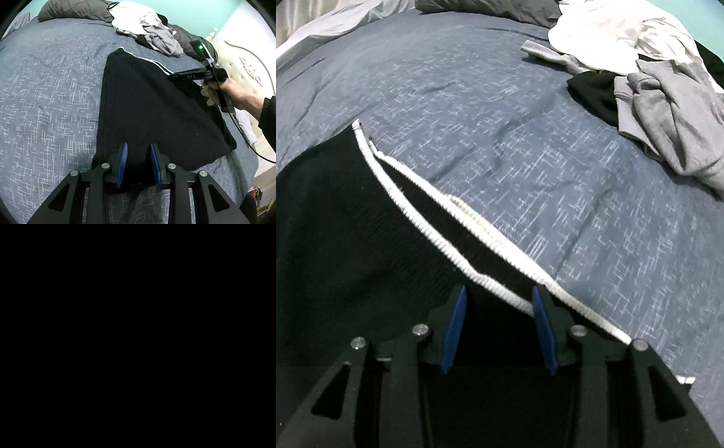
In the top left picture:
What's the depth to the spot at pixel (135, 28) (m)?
0.454
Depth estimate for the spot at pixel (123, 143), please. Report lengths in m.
0.116
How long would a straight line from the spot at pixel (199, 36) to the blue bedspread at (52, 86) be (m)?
1.387
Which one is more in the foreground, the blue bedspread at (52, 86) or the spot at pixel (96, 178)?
spot at pixel (96, 178)
